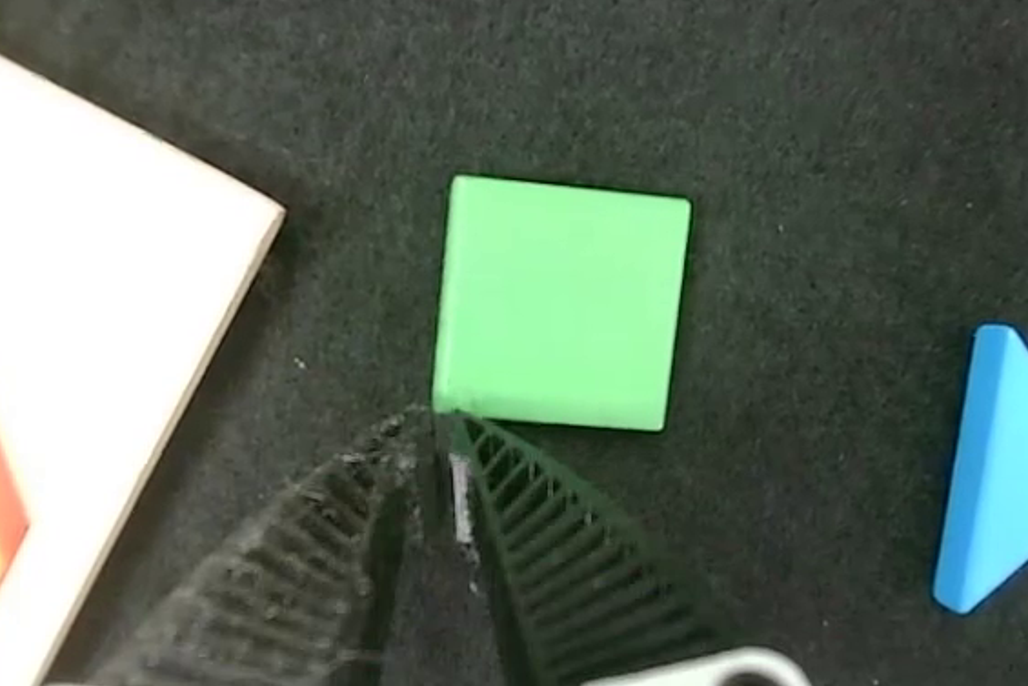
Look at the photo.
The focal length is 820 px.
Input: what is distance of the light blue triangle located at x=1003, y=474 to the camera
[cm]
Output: About 13.6 cm.
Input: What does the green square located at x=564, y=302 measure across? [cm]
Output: About 3.7 cm.
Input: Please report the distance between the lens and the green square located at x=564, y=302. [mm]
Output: About 126 mm.
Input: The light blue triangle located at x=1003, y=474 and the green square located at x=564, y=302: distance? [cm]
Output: About 7.8 cm.
